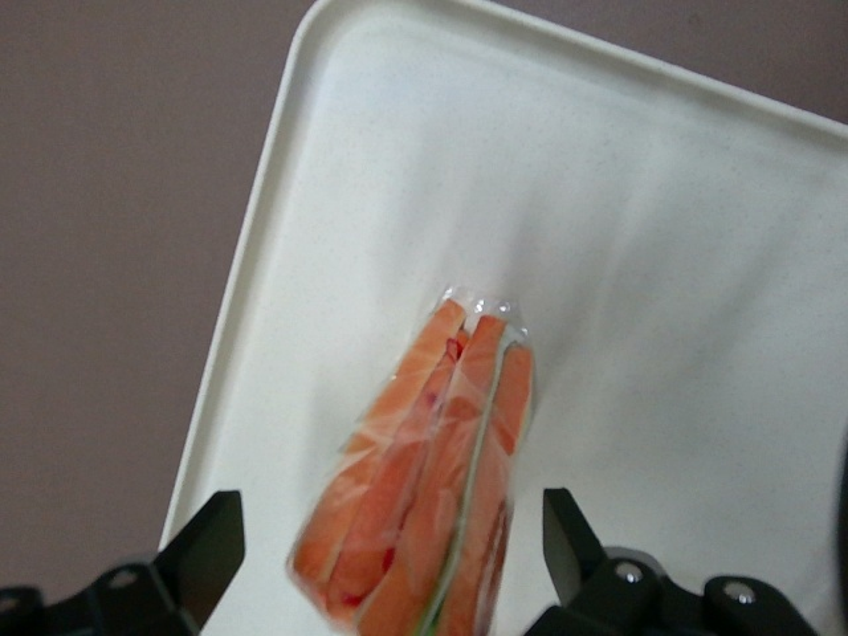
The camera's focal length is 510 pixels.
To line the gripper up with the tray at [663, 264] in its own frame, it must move 3 inches up.
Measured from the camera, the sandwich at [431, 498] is 5 inches away.
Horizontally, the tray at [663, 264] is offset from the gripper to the right.
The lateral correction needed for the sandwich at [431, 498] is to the right.
